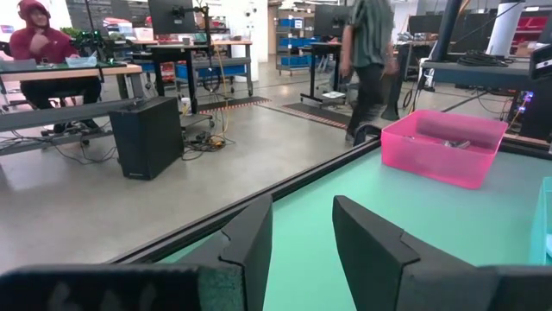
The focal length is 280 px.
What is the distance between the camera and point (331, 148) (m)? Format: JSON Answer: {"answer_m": 2.988}
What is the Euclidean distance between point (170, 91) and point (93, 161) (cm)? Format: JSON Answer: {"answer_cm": 166.0}
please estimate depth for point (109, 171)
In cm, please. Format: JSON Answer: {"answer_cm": 242.0}
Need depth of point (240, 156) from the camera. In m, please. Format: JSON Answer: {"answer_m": 2.755}
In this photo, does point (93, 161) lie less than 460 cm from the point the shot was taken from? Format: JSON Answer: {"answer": true}
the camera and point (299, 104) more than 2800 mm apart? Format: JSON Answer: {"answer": true}
